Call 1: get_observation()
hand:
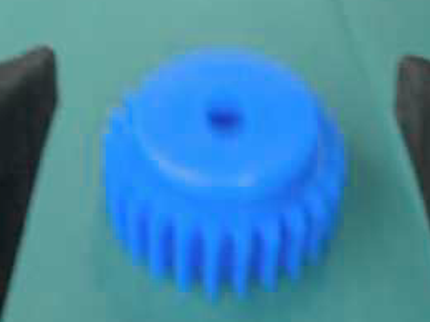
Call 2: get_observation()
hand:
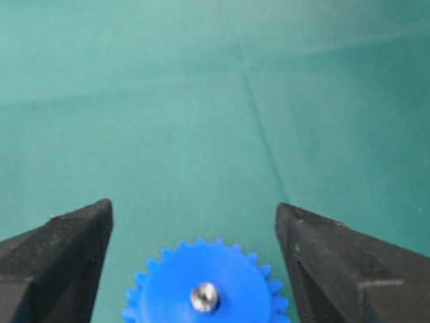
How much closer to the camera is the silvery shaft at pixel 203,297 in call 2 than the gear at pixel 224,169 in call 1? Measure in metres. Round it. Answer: 0.10
